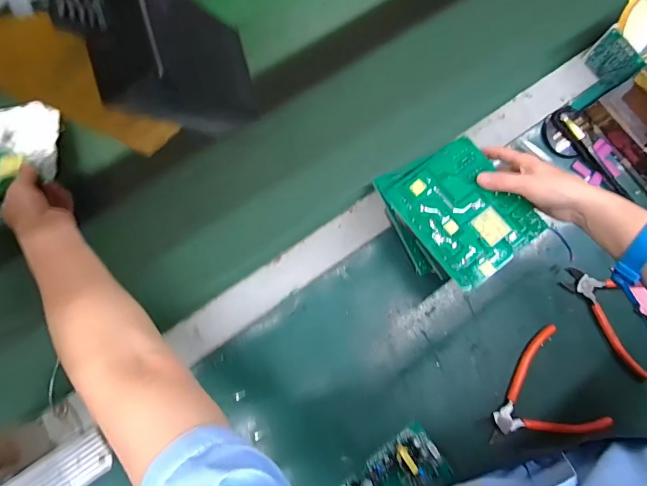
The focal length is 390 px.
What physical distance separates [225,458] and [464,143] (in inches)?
14.21

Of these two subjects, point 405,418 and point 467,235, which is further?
point 405,418

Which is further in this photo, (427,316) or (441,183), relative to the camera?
(427,316)

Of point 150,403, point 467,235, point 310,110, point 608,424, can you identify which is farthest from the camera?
point 310,110

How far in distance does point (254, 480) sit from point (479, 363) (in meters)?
0.31

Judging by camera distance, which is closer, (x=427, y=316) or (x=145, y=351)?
(x=145, y=351)

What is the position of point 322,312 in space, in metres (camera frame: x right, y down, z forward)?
(-0.001, 0.083, 0.470)

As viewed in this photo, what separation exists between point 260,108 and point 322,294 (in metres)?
0.28

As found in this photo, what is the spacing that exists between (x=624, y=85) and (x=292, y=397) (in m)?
0.58

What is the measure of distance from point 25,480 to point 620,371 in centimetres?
66.9

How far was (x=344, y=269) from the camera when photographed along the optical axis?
47.8 centimetres

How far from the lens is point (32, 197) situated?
1.392 ft

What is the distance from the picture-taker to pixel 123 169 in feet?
1.69

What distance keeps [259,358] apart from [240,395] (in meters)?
0.04

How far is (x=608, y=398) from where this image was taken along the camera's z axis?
1.487 feet

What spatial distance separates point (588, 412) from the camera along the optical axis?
453 mm

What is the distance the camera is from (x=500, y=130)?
51.6cm

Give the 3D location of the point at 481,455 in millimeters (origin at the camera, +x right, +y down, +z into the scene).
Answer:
(175, 235, 425)

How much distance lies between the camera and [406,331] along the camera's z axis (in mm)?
466

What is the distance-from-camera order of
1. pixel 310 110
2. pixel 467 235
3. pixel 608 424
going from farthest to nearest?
pixel 310 110 → pixel 608 424 → pixel 467 235

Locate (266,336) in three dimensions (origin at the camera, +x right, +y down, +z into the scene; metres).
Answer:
(-0.066, 0.109, 0.465)

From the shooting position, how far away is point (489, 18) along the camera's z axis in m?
0.57

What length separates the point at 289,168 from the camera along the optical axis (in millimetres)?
583
